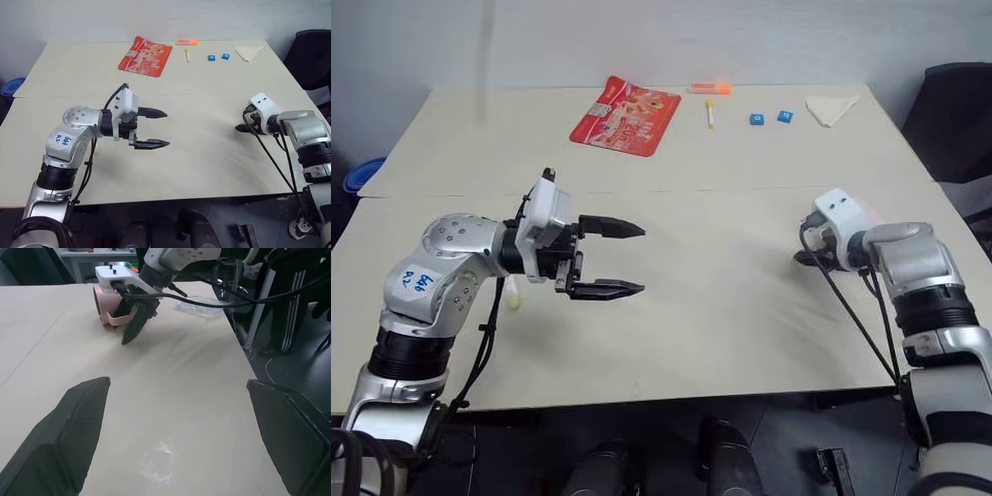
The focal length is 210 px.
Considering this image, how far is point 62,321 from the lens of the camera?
1.635 ft

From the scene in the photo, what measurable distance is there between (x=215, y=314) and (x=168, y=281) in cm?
18.2

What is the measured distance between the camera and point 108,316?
0.412m

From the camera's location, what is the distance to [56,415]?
0.209ft

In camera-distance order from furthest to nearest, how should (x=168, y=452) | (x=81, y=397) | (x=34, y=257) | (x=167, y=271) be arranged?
(x=34, y=257), (x=167, y=271), (x=168, y=452), (x=81, y=397)

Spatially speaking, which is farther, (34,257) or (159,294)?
(34,257)

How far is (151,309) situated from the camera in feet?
1.241

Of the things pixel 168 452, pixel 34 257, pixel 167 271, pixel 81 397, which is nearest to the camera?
pixel 81 397

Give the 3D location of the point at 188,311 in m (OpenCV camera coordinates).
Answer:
(0.060, -0.157, 0.519)

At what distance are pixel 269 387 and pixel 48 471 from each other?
0.085 metres

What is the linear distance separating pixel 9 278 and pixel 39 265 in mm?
137

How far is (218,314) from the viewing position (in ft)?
1.651

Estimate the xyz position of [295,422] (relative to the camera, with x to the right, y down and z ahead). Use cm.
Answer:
(4.3, 1.7, 6.7)

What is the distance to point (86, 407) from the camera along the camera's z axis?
73 mm

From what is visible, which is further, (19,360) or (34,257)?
(34,257)

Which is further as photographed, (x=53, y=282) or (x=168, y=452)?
(x=53, y=282)

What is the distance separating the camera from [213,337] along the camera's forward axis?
42.2 cm

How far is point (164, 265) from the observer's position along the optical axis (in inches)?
13.23

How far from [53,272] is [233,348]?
953mm

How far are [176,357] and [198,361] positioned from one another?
0.131 feet

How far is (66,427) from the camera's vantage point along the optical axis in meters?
0.060

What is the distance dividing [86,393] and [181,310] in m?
0.483

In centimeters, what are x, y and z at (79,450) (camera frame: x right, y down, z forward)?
(-2.9, 2.6, 6.8)
